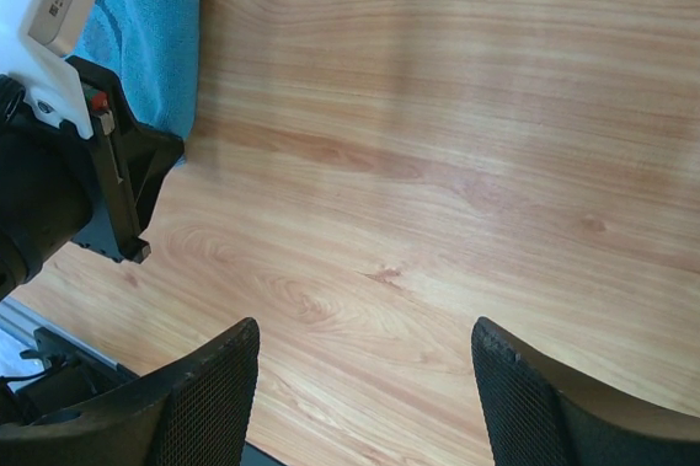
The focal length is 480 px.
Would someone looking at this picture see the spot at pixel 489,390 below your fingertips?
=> Yes.
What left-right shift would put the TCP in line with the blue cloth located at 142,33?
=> That's 5.2 inches to the left.
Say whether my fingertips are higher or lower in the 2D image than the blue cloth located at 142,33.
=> In the 2D image, the fingertips appear lower than the blue cloth located at 142,33.
